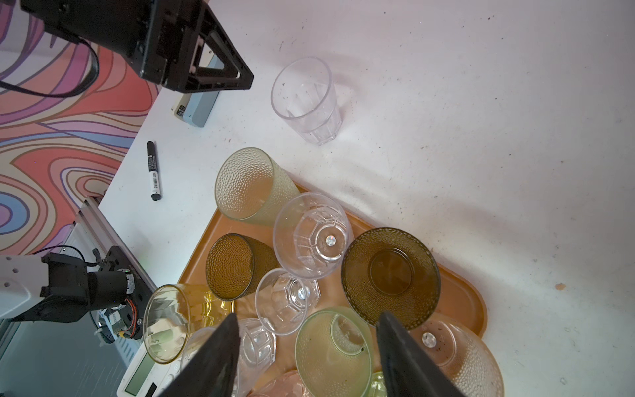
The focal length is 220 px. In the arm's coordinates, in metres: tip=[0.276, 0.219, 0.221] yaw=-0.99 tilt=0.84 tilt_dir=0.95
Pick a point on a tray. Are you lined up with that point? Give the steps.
Tray: pixel (461, 303)
Going straight down, the gripper lands at: (350, 297)
Gap right in the image ≈ 0.099 m
Gap up in the image ≈ -0.013 m
Image right, in the arm's axes = (cos(yaw), sin(yaw)) = (cos(-0.99), sin(-0.99)) = (0.549, -0.836)
Image up, in the arm's axes = (-sin(yaw), cos(yaw)) = (0.836, 0.549)
Move = gap right × image right + gap up × image up = 0.099 × (0.549, -0.836) + (-0.013) × (0.836, 0.549) = (0.043, -0.090) m
Target = tip + move = (0.276, 0.219) + (0.043, -0.090) = (0.319, 0.129) m
Distance to move = √(0.043² + (-0.090)²) = 0.100 m
Lined up (within 0.02 m)? 0.100 ≥ 0.02, so no
